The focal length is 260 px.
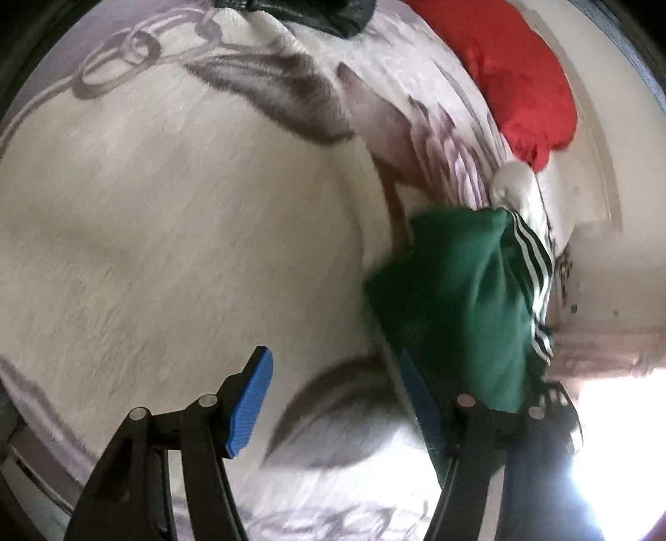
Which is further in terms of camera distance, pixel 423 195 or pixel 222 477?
pixel 423 195

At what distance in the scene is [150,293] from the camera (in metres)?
0.13

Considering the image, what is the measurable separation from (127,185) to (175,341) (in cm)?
11.0

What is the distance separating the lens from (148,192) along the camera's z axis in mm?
129

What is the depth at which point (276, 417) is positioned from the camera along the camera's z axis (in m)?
0.17

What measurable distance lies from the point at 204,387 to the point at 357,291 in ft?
0.48

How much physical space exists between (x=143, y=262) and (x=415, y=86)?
1.451ft

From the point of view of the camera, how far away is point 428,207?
288mm

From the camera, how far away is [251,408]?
0.271ft

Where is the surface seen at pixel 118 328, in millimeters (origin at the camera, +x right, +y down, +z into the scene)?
(-137, 30, 116)

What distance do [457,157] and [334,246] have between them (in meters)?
0.32

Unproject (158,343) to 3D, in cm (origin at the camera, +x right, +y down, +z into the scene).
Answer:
(-11.2, 4.0, 13.1)

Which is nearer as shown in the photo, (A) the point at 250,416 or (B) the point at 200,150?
(A) the point at 250,416

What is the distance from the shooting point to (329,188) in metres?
0.21

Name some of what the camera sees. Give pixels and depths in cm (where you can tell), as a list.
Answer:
- red garment (520, 79)
- fluffy flower-patterned blanket (187, 232): 14.5 cm
- dark green garment (453, 291)

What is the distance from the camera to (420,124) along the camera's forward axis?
0.989 ft

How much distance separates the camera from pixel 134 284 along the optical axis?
0.408 feet
